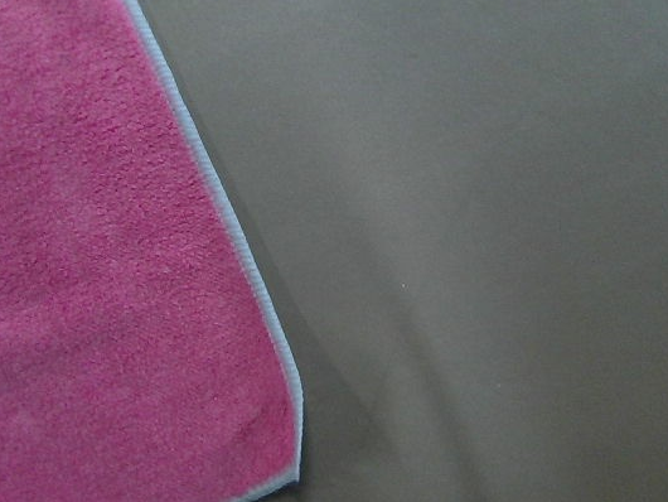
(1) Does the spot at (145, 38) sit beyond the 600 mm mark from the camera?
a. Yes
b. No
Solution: b
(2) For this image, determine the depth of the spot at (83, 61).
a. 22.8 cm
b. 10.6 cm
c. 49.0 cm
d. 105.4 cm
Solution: a
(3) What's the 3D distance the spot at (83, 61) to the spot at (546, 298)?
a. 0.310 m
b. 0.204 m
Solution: b
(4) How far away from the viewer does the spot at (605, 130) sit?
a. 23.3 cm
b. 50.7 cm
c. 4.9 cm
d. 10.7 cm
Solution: a
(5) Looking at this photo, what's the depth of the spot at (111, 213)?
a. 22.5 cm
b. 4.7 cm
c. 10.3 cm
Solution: a
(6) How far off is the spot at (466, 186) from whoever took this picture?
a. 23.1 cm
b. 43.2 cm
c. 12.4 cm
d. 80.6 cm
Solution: a
